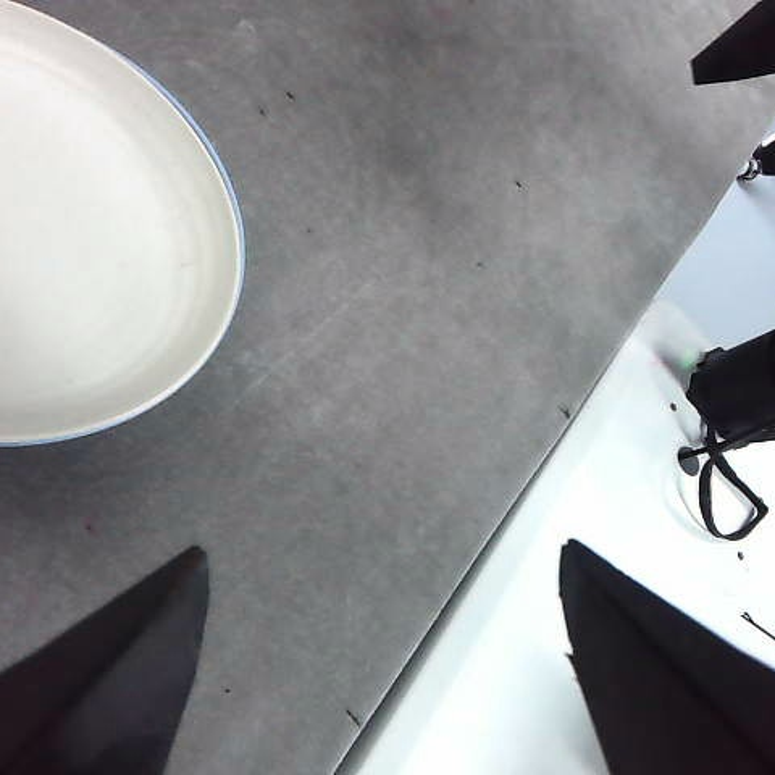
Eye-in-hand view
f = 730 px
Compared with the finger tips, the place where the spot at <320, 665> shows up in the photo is lower.
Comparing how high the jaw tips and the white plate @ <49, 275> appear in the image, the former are lower.
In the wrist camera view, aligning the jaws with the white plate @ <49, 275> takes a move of 14.3 centimetres to the left and 0.7 centimetres up.
